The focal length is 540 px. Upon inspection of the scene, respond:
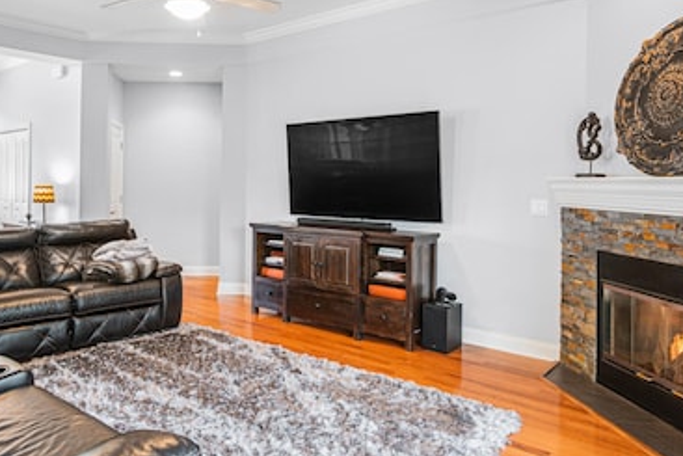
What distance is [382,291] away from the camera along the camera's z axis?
15.1ft

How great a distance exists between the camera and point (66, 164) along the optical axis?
6.35m

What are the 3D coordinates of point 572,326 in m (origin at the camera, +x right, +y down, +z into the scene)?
(1.57, 0.66, 3.99)

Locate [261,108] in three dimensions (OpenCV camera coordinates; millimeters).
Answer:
(-911, -1343, 5867)

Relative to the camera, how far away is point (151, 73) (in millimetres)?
6332

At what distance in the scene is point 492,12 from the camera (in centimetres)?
436

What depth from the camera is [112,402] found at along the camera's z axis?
3.09 meters

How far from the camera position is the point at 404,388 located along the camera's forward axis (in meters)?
3.57

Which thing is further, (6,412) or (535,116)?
(535,116)

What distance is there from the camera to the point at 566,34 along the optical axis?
4.09 meters

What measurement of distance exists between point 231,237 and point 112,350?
2.34 m

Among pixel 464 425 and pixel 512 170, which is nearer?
pixel 464 425

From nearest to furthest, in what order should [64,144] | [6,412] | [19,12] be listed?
1. [6,412]
2. [19,12]
3. [64,144]

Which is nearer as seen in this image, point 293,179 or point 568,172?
point 568,172

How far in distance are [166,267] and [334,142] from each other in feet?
6.35

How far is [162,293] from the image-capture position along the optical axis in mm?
4539

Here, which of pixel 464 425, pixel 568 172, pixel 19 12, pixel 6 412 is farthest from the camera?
pixel 19 12

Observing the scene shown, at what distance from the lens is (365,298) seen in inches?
184

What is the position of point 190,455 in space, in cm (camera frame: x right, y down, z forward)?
(-39, 57, 139)

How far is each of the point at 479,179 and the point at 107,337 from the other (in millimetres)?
3271

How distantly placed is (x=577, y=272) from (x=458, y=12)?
7.47ft

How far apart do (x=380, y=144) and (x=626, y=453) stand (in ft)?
9.43

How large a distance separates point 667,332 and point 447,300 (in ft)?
5.21
